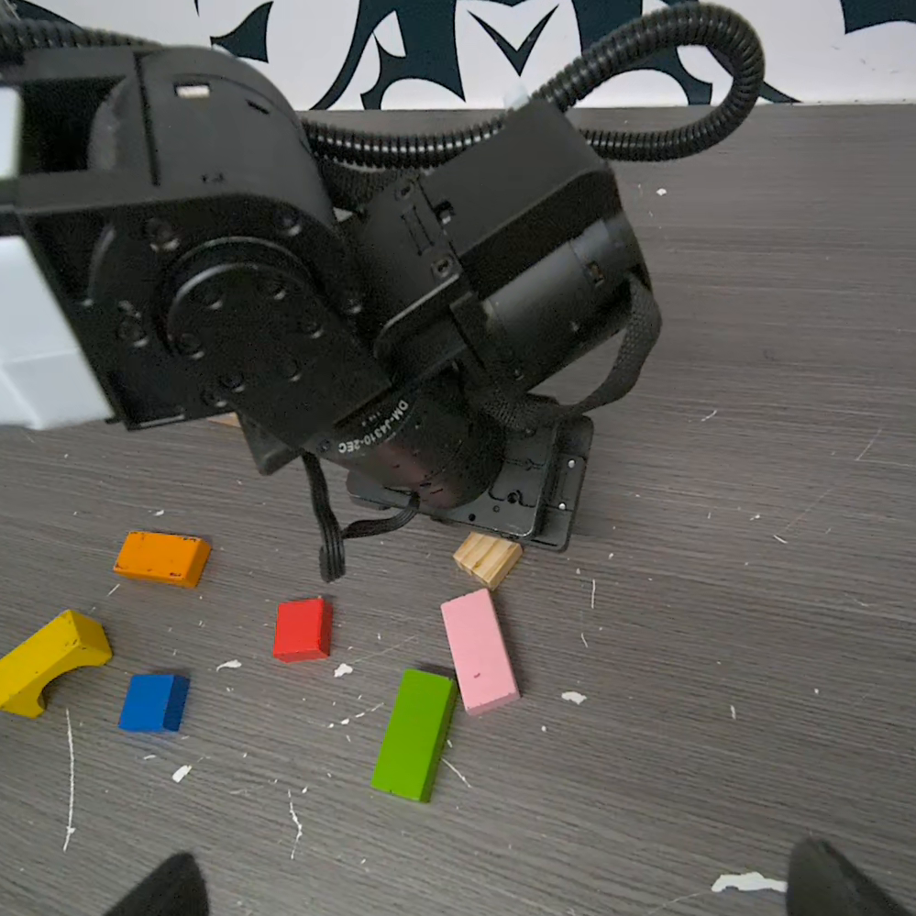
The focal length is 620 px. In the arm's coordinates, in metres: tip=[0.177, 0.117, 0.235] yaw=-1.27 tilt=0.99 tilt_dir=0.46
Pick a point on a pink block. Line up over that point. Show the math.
Pink block: pixel (473, 632)
Where the gripper would land: (603, 871)
Offset right in the picture ≈ -0.061 m
Offset up in the picture ≈ 0.109 m
Picture right, in the arm's axes = (cos(yaw), sin(yaw)) = (cos(-1.27), sin(-1.27)) = (0.296, -0.955)
Picture up, in the arm's axes = (-sin(yaw), cos(yaw)) = (0.955, 0.296)
Move = offset right × picture right + offset up × picture up = -0.061 × (0.296, -0.955) + 0.109 × (0.955, 0.296) = (0.086, 0.091) m
Target = tip + move = (0.177, 0.117) + (0.086, 0.091) = (0.263, 0.208) m
Length of the move = √(0.086² + 0.091²) = 0.125 m
Already lined up (within 0.02 m)? 0.125 ≥ 0.02, so no
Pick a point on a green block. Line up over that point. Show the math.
Green block: pixel (418, 727)
Where the gripper would land: (603, 871)
Offset right in the picture ≈ -0.090 m
Offset up in the picture ≈ 0.062 m
Picture right, in the arm's axes = (cos(yaw), sin(yaw)) = (cos(-1.27), sin(-1.27)) = (0.296, -0.955)
Picture up, in the arm's axes = (-sin(yaw), cos(yaw)) = (0.955, 0.296)
Move = offset right × picture right + offset up × picture up = -0.090 × (0.296, -0.955) + 0.062 × (0.955, 0.296) = (0.033, 0.104) m
Target = tip + move = (0.177, 0.117) + (0.033, 0.104) = (0.210, 0.221) m
Length of the move = √(0.033² + 0.104²) = 0.109 m
Already lined up (within 0.02 m)? 0.109 ≥ 0.02, so no
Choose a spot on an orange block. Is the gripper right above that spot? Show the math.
Orange block: pixel (167, 559)
Where the gripper would land: (603, 871)
Offset right in the picture ≈ -0.265 m
Offset up in the picture ≈ 0.168 m
Picture right, in the arm's axes = (cos(yaw), sin(yaw)) = (cos(-1.27), sin(-1.27)) = (0.296, -0.955)
Picture up, in the arm's axes = (-sin(yaw), cos(yaw)) = (0.955, 0.296)
Move = offset right × picture right + offset up × picture up = -0.265 × (0.296, -0.955) + 0.168 × (0.955, 0.296) = (0.082, 0.303) m
Target = tip + move = (0.177, 0.117) + (0.082, 0.303) = (0.259, 0.420) m
Length of the move = √(0.082² + 0.303²) = 0.314 m
Lined up (within 0.02 m)? 0.314 ≥ 0.02, so no
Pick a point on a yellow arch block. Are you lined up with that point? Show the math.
Yellow arch block: pixel (70, 643)
Where the gripper would land: (603, 871)
Offset right in the picture ≈ -0.305 m
Offset up in the picture ≈ 0.114 m
Picture right, in the arm's axes = (cos(yaw), sin(yaw)) = (cos(-1.27), sin(-1.27)) = (0.296, -0.955)
Picture up, in the arm's axes = (-sin(yaw), cos(yaw)) = (0.955, 0.296)
Move = offset right × picture right + offset up × picture up = -0.305 × (0.296, -0.955) + 0.114 × (0.955, 0.296) = (0.019, 0.325) m
Target = tip + move = (0.177, 0.117) + (0.019, 0.325) = (0.196, 0.442) m
Length of the move = √(0.019² + 0.325²) = 0.326 m
Lined up (within 0.02 m)? 0.326 ≥ 0.02, so no
